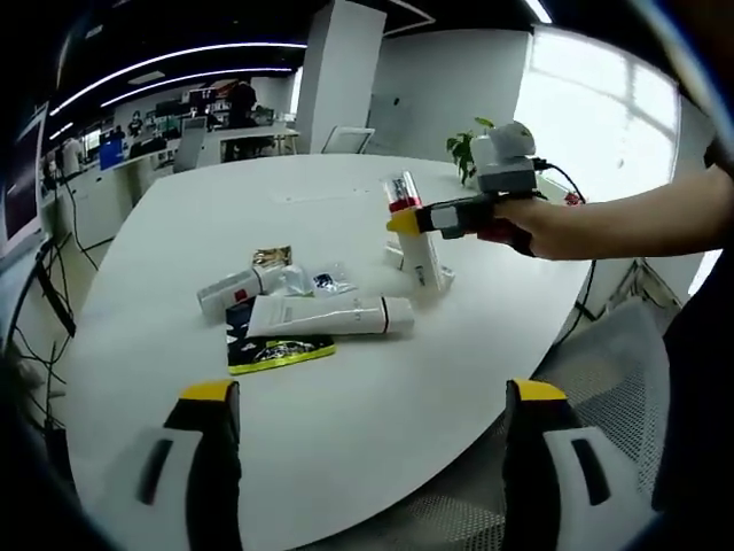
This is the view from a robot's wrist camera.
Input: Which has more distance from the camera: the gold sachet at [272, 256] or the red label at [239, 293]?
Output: gold sachet
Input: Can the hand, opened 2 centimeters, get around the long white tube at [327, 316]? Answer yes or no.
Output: no
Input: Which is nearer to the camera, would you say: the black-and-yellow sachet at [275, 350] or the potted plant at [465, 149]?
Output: black-and-yellow sachet
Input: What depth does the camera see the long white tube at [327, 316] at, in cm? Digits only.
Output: 25.9
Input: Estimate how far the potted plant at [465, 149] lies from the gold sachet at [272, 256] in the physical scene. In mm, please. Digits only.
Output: 950
